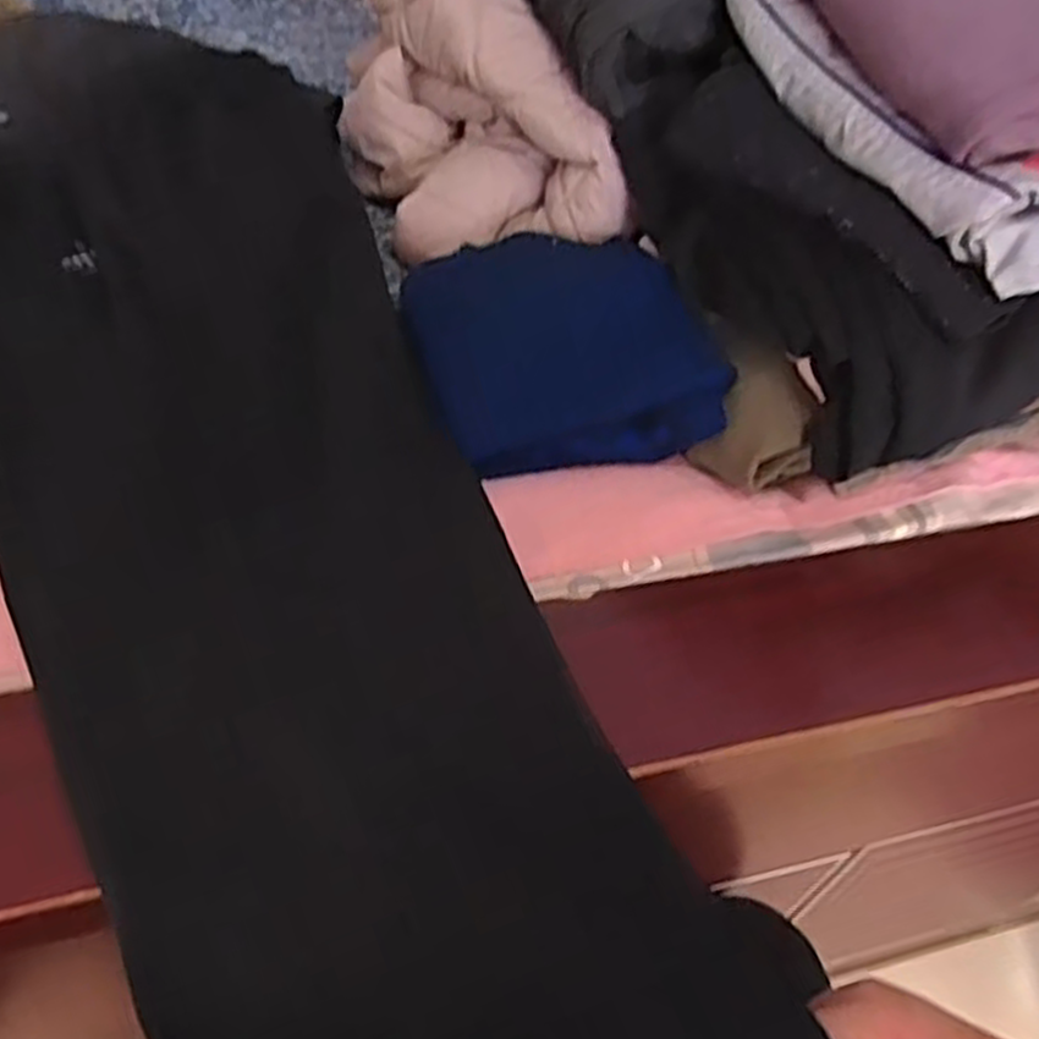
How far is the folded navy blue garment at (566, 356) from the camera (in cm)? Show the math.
Endpoints: (417, 356), (726, 356)
True size ≈ 21.1 cm
Apparent size = 726 - 417 = 309 px
Focal length ≈ 900 px
Depth = focal length · true size / apparent size = 900 · 21.1 / 309 = 61.5 cm
